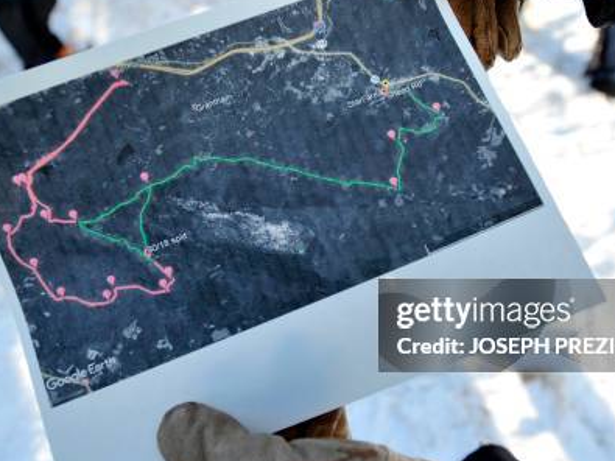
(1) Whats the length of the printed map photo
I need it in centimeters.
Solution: 26.2
